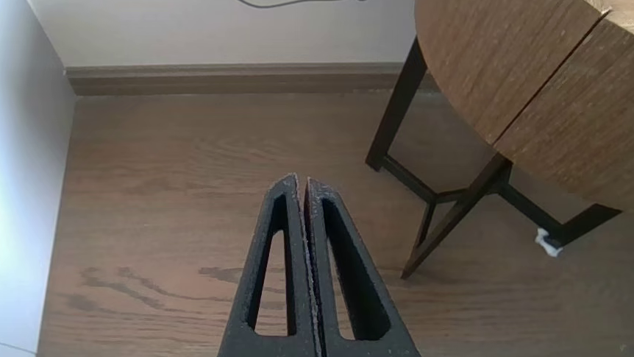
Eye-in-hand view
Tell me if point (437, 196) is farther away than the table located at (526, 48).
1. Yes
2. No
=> 1.
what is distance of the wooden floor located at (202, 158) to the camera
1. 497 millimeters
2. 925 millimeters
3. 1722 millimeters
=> 2.
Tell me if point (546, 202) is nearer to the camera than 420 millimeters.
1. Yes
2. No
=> 2.
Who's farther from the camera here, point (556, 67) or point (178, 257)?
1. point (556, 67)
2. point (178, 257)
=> 2.
